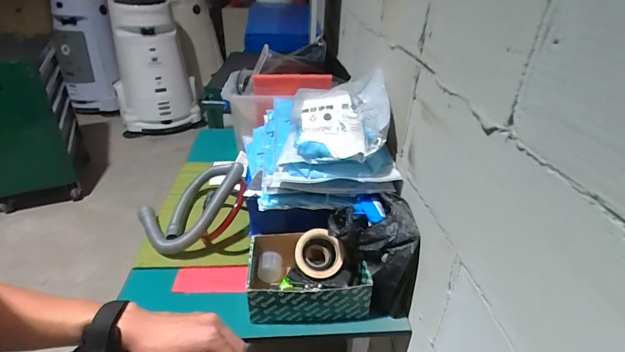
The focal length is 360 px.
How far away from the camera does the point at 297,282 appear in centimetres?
78.2

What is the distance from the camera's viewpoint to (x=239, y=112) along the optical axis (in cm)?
129.7

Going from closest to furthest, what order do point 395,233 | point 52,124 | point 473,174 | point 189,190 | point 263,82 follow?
point 473,174 → point 395,233 → point 189,190 → point 263,82 → point 52,124

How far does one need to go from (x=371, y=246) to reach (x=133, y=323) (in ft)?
1.447

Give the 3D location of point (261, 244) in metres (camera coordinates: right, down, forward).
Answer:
(-0.117, 0.155, 0.820)

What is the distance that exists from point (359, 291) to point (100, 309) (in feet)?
1.470

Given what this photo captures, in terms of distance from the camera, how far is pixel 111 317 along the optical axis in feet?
1.260

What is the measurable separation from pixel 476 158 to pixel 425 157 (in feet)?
0.606

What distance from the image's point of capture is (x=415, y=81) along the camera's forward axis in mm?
742

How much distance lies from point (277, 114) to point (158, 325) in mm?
709

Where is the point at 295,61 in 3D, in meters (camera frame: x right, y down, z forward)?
(-0.062, -0.417, 1.313)

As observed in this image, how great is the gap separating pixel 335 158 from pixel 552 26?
0.469 m

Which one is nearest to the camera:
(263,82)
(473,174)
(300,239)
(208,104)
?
(473,174)

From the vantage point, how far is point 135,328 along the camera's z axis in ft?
1.272

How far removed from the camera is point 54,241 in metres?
2.195

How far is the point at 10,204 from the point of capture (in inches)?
86.60

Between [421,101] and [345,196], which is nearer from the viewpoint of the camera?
[421,101]

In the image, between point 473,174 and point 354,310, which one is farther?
point 354,310

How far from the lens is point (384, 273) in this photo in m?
0.696

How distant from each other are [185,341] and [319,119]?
558 millimetres

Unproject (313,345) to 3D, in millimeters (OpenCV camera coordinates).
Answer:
(3, 721, 1530)

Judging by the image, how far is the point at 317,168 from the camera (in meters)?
0.792
